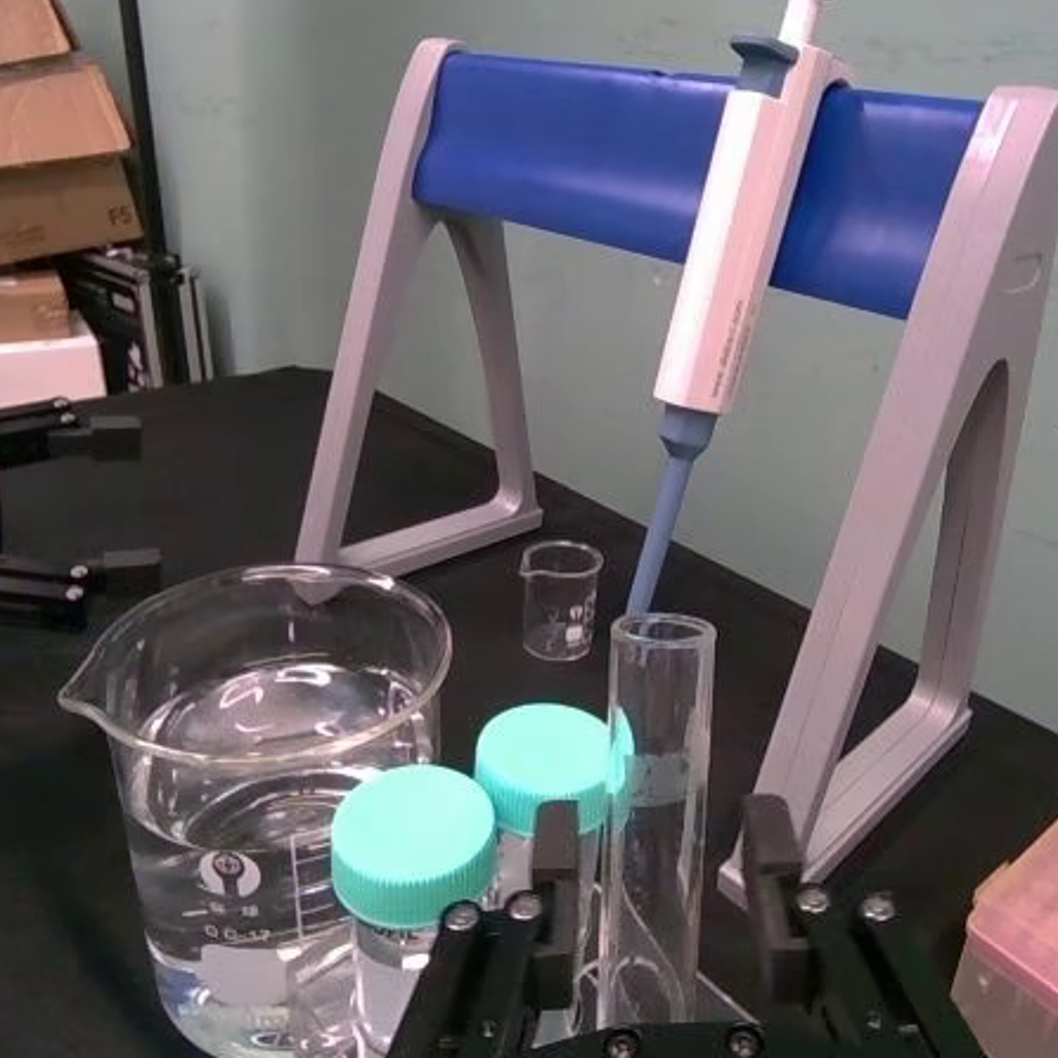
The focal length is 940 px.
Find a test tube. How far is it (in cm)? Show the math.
Location: (659, 929)
Endpoints: (609, 819), (704, 823)
Apparent size = sqrt((704 - 609)**2 + (823 - 819)**2) = 95 px
Real size ~ 1.6 cm
Distance from the camera = focal length * real size / apparent size = 940 * 1.6 / 95 = 15.8 cm
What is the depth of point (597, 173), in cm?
37.2
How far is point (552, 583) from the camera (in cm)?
44.6
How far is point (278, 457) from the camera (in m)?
0.672
